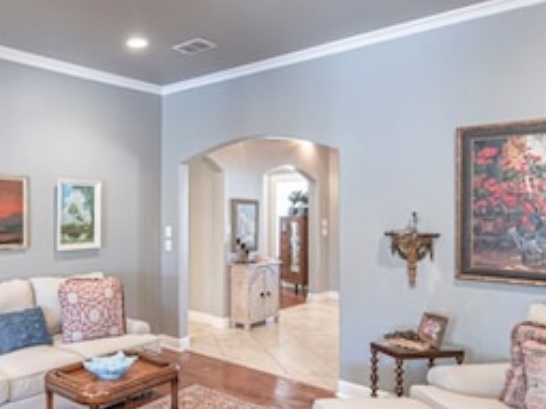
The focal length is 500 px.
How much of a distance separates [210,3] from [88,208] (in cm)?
231

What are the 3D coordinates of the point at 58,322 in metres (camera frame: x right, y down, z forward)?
(-1.75, 0.98, 3.78)

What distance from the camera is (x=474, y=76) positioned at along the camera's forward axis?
162 inches

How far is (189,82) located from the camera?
5.33 metres

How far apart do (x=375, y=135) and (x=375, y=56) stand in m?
0.62

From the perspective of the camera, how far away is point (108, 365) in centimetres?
268

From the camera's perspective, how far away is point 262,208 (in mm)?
9569

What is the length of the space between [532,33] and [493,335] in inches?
78.8

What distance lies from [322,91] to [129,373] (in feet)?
9.58

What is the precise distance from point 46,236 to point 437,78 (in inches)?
133

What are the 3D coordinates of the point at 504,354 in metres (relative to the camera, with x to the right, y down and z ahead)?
(1.40, 1.00, 4.00)

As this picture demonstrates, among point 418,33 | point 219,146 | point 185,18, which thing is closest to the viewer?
point 185,18

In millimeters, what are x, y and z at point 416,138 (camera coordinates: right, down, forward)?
(950, -494, 4300)

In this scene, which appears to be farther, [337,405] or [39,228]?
[39,228]

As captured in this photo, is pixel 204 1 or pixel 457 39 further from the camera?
pixel 457 39

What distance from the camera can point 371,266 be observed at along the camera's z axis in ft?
14.6

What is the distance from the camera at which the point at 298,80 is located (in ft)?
15.5

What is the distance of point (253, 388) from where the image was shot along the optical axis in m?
4.46

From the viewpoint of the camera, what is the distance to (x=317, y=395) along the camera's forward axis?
4.46 meters

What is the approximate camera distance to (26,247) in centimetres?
401

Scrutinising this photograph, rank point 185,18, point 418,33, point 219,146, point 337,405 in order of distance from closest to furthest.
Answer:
point 337,405, point 185,18, point 418,33, point 219,146

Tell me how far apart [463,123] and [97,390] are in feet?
10.2

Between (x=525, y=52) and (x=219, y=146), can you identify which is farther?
(x=219, y=146)
